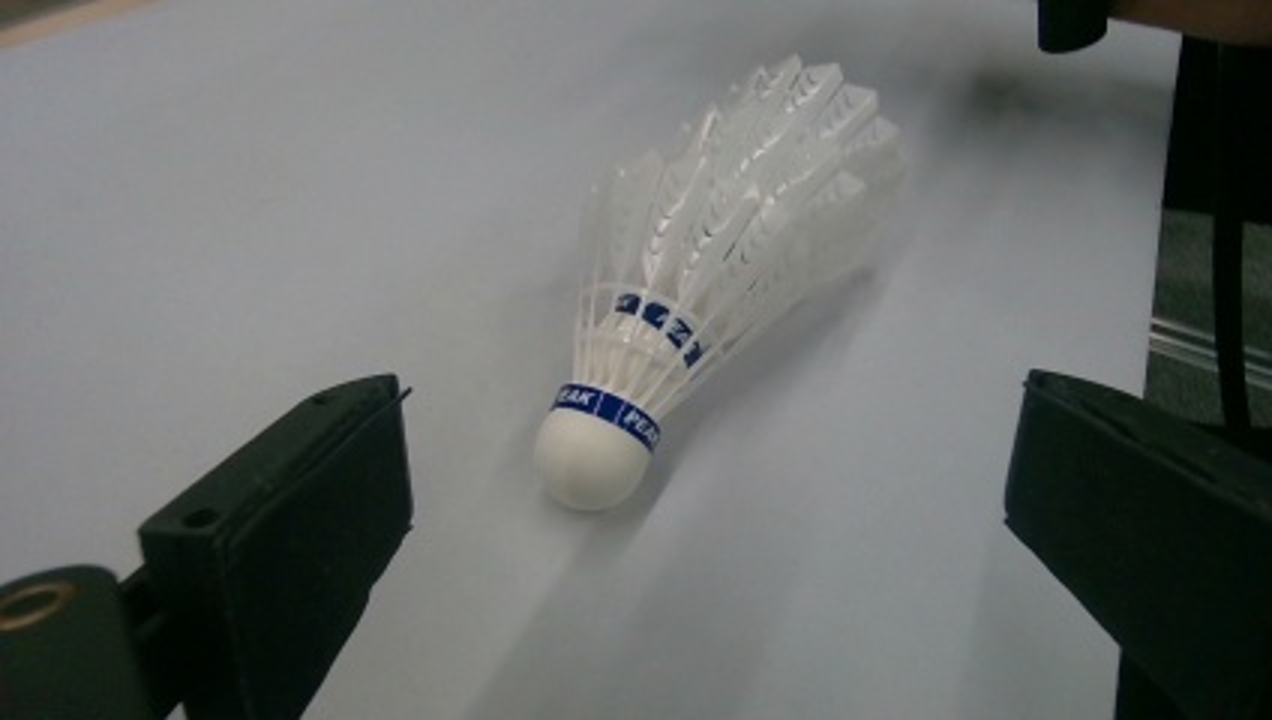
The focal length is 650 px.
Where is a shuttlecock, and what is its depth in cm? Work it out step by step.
Location: (706, 301)
Endpoints: (604, 188), (755, 335)
Size in the image = √((755 - 604)² + (335 - 188)²) = 211 px
Actual size ≈ 5.2 cm
Depth = focal length · actual size / size in the image = 650 · 5.2 / 211 = 16.0 cm
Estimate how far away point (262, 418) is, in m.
0.174
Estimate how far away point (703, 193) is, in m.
0.152
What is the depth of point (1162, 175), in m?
0.251
